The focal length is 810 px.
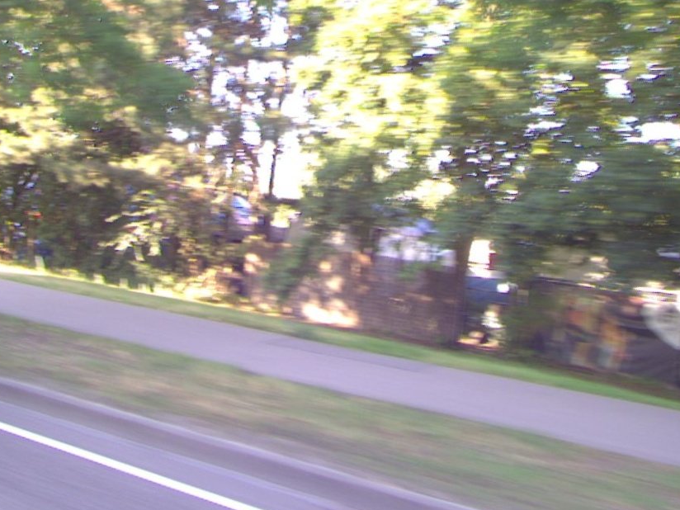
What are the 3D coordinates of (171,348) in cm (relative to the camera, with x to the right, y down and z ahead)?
(-209, 111, 996)

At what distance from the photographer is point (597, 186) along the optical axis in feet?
35.4

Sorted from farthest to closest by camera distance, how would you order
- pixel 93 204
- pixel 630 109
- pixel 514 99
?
pixel 93 204, pixel 514 99, pixel 630 109

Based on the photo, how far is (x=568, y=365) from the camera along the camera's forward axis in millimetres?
17984

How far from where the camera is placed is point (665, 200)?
10355 mm

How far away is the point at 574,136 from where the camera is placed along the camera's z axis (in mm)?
12496

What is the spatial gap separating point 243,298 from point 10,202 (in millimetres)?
9965

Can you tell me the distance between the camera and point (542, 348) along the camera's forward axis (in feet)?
60.1

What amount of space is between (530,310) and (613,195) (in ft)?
24.7

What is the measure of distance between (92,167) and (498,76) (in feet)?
48.0

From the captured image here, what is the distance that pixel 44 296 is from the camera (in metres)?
13.4

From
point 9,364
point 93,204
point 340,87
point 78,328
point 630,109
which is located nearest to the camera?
point 9,364

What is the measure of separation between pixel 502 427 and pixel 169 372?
3.44 meters

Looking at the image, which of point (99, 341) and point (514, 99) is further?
point (514, 99)

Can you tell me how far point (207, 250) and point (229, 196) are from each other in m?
5.36

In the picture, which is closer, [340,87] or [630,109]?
[630,109]

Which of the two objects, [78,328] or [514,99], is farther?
[514,99]

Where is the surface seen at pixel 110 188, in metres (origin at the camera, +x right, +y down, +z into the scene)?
(-6.67, -1.87, 23.30)

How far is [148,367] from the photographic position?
8507mm

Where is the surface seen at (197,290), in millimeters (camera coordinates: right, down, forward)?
(-4002, 953, 22647)

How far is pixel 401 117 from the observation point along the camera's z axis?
1577 cm

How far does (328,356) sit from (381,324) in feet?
30.4

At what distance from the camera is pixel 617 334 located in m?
17.6
